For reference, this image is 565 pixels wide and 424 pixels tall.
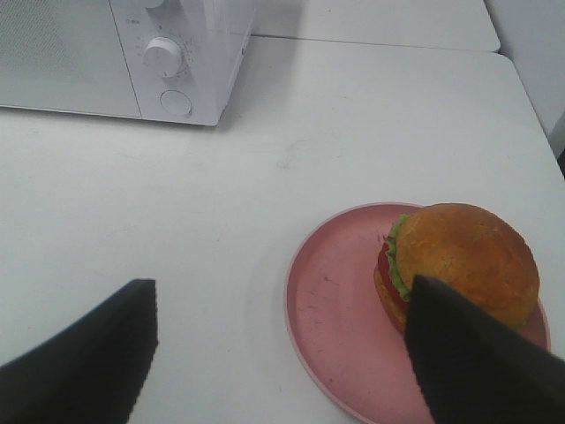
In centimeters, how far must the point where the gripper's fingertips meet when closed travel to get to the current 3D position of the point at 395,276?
23.9

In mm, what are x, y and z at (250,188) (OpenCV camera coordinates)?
(-36, -7, 485)

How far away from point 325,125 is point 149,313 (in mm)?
470

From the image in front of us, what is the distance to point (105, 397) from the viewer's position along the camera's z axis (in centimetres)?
8.8

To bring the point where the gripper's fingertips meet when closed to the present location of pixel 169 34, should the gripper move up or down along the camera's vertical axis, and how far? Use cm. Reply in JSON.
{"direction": "up", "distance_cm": 19.1}

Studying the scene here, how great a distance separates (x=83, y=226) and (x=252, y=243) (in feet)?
0.564

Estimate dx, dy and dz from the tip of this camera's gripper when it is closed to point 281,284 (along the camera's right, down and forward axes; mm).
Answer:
(-2, 52, 285)

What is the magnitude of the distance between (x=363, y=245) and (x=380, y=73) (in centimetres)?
31.4

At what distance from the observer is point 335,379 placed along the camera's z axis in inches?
13.58

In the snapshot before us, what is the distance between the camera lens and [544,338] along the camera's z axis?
0.350 meters

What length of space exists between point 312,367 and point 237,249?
134 mm

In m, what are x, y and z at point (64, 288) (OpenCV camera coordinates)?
(-0.196, 0.084, 0.400)

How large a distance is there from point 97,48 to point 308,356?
14.76 inches

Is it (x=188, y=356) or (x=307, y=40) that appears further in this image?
(x=307, y=40)

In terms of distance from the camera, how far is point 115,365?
0.092 metres

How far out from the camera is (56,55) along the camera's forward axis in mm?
483

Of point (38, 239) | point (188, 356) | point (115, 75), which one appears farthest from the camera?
point (115, 75)

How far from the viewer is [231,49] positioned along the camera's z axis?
548 millimetres

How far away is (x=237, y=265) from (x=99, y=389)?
0.334m

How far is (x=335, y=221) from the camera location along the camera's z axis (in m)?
0.426

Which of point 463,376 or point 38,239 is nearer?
point 463,376

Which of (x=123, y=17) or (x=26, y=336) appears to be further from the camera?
(x=123, y=17)

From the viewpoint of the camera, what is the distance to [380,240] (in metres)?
0.432

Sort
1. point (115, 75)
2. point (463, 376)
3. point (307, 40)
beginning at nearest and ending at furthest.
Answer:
1. point (463, 376)
2. point (115, 75)
3. point (307, 40)

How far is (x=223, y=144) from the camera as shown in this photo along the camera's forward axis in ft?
1.747

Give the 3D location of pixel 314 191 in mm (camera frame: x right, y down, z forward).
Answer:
(35, -4, 484)

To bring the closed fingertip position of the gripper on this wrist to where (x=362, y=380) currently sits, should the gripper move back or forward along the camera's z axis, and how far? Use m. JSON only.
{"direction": "forward", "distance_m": 0.225}
